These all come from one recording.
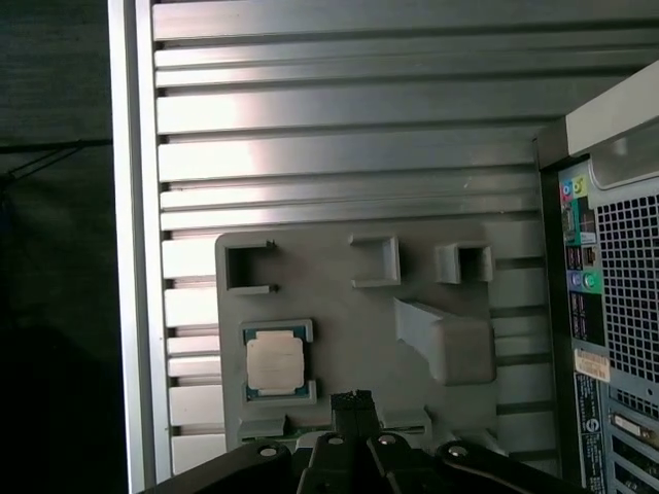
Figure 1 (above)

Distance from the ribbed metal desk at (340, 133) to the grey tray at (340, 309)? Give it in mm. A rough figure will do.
roughly 146 millimeters

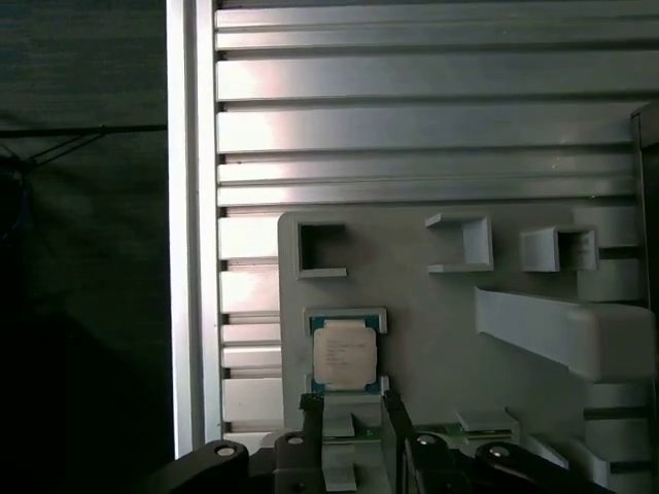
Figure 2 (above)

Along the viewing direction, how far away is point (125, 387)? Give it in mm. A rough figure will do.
roughly 1141 millimeters

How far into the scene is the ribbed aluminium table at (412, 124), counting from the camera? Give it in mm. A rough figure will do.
roughly 308 millimeters

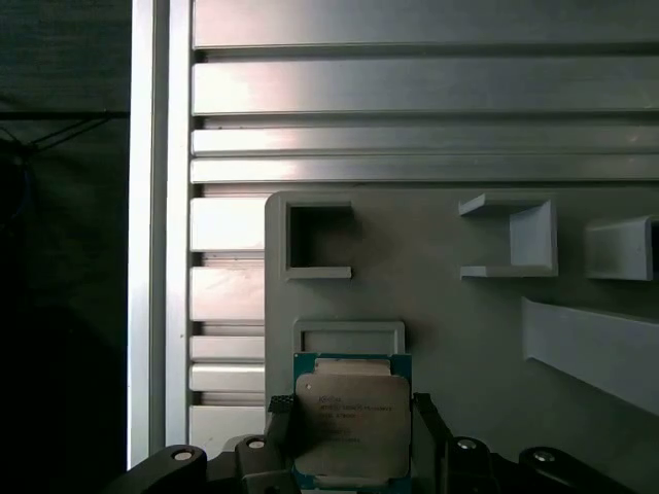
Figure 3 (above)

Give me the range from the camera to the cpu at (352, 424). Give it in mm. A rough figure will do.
roughly 150 millimeters

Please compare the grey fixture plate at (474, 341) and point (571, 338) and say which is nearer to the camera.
point (571, 338)

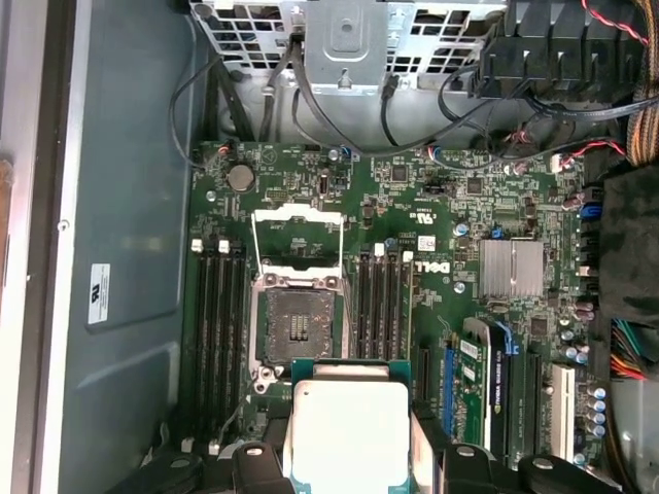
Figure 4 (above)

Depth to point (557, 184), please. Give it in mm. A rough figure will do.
roughly 313 millimeters

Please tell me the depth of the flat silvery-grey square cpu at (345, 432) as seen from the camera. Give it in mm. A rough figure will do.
roughly 145 millimeters

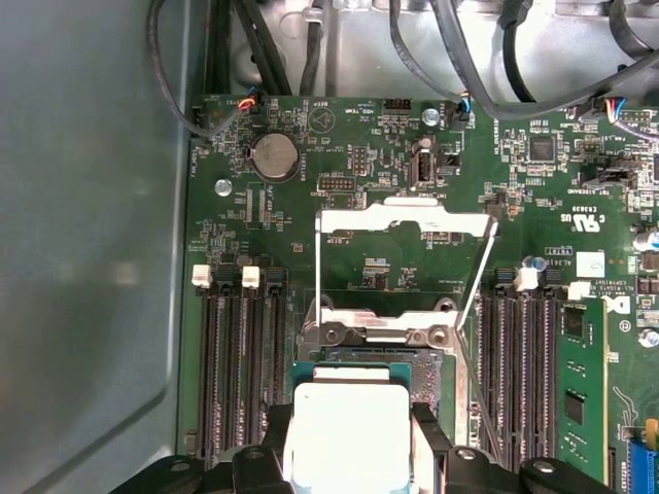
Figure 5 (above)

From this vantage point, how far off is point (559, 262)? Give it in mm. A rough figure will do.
roughly 185 millimeters

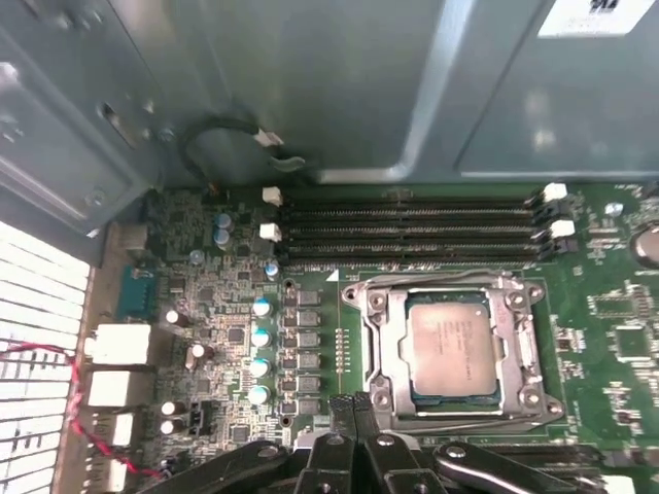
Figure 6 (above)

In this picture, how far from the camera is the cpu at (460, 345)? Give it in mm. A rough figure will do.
roughly 194 millimeters

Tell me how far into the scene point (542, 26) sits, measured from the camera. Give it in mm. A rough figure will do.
roughly 131 millimeters

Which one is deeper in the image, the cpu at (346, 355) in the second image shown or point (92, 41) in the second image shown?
point (92, 41) in the second image shown

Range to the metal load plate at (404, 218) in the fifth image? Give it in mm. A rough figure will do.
roughly 134 millimeters

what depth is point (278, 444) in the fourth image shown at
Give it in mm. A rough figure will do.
roughly 119 millimeters

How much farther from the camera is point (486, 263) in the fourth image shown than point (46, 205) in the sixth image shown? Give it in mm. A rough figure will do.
158 millimeters

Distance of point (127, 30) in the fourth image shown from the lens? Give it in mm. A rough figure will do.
roughly 225 millimeters

